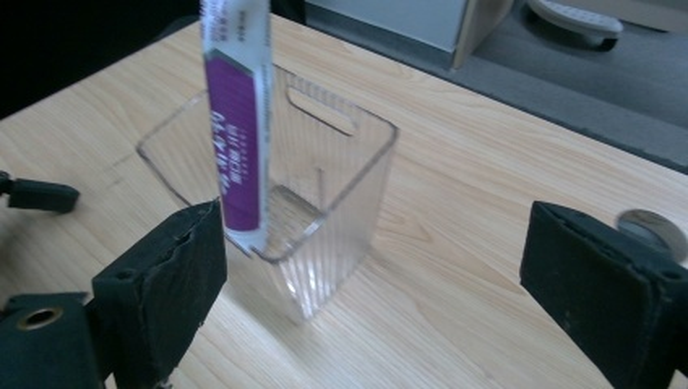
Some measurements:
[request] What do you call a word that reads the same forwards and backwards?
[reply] A palindrome
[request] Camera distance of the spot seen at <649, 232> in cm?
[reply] Approximately 28 centimeters
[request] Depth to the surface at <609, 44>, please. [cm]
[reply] Approximately 147 centimeters
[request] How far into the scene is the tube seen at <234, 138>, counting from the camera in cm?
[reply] Approximately 21 centimeters
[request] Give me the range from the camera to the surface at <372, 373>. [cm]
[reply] Approximately 21 centimeters
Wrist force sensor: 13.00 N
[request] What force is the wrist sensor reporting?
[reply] 13.00 N
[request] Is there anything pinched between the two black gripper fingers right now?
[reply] No, the fingers are apart with nothing gripped between them.
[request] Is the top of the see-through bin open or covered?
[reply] Open
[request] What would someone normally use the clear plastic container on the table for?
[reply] It is normally used for holding or storing small items.
